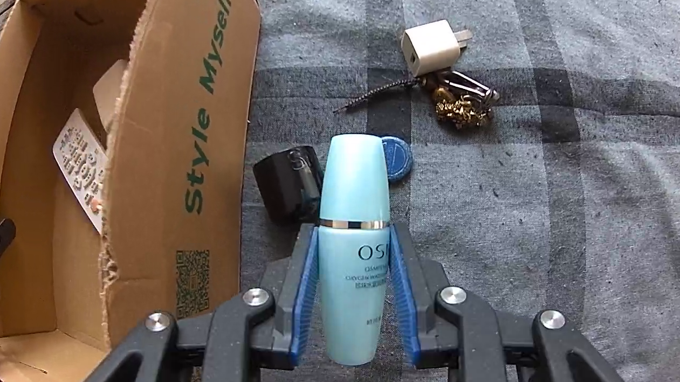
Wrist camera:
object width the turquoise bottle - 0.9 inches.
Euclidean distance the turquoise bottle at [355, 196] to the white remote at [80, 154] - 9.2 inches.
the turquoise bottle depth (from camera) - 4.3 inches.
